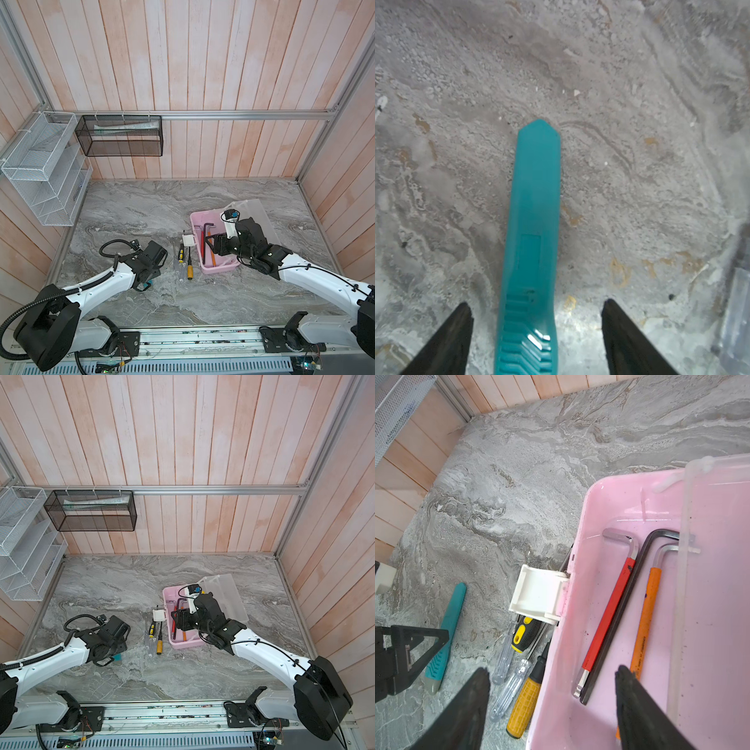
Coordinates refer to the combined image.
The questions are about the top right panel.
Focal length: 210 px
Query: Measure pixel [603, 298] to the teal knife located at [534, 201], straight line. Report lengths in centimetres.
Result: 7.0 centimeters
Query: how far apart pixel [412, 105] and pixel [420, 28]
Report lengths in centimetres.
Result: 4.0 centimeters
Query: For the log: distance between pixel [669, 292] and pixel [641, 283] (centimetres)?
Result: 1.8 centimeters
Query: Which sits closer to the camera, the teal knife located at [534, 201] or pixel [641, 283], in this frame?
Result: The teal knife located at [534, 201]
